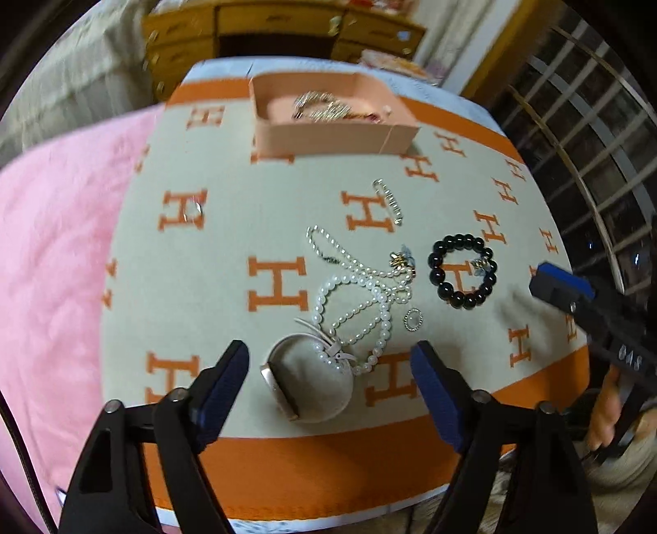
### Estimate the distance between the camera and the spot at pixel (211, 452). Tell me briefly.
It's roughly 14.4 centimeters from the lens.

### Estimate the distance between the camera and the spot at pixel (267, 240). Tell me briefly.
It's roughly 20.8 centimeters from the lens.

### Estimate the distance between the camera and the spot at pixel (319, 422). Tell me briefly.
It's roughly 16.9 centimeters from the lens.

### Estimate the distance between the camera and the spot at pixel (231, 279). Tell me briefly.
It's roughly 19.2 centimeters from the lens.

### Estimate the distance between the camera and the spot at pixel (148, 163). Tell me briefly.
It's roughly 21.1 centimeters from the lens.

